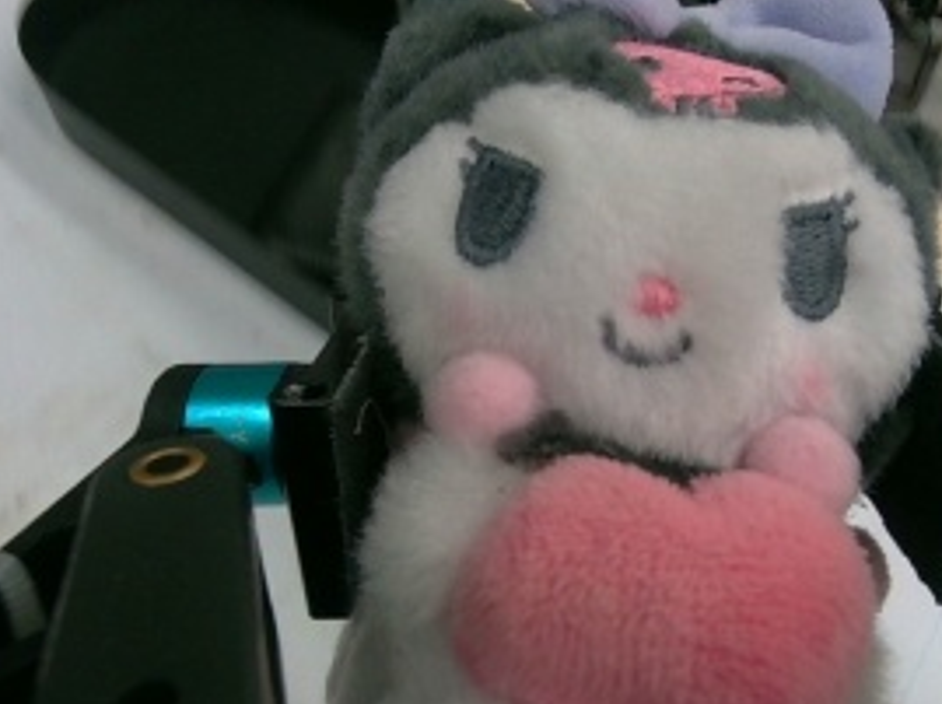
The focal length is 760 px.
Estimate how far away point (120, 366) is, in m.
0.246
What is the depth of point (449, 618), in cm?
6.5
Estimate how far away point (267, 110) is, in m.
0.322
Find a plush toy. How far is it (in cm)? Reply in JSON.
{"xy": [635, 218], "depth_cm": 7.6}
